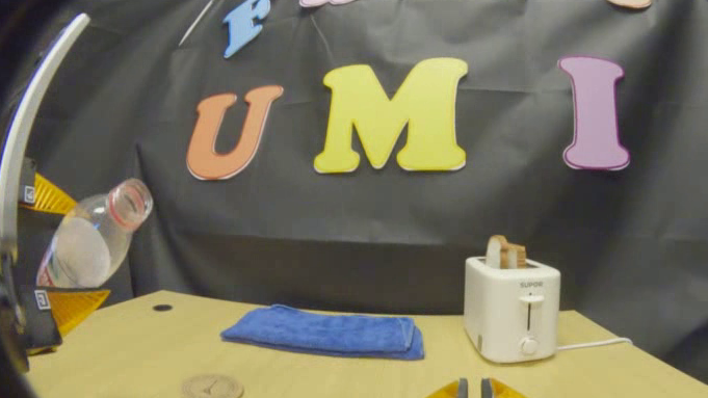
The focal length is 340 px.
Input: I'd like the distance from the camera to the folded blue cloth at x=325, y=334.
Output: ~55 cm
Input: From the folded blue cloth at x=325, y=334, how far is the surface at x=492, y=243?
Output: ~35 cm
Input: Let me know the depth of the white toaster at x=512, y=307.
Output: ~40 cm
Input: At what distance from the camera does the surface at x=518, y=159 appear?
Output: ~61 cm
